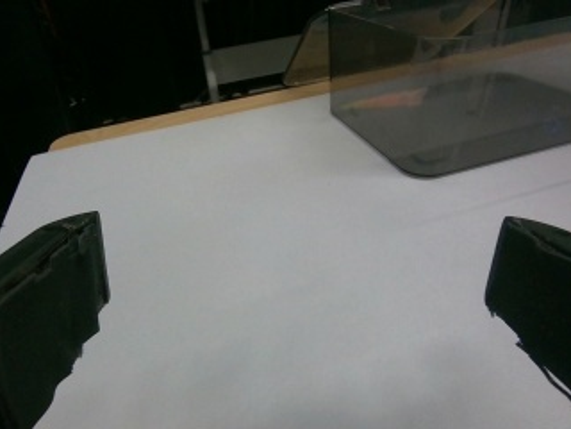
Less than 90 millimetres between the lens and point [286, 370]? No
Let me check the distance from the box at [471, 108] to point [347, 43]. In mm, please. Don't guess: give "NOT_FOUND" if it isn't shown. 122
How far is point [388, 168] from me, looking through this camera in mm? 311
